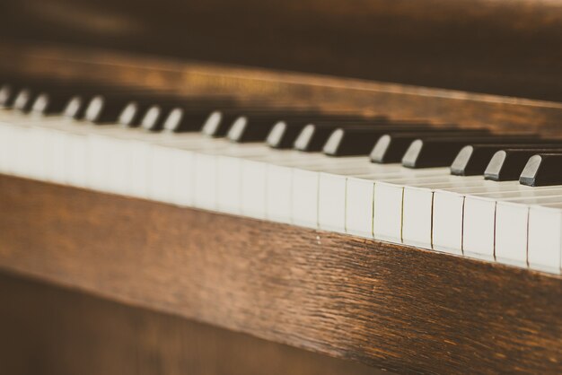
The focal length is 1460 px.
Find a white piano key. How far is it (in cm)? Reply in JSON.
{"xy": [340, 195], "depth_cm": 50.1}
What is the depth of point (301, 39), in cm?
65.2
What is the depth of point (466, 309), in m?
0.48
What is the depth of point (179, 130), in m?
0.61
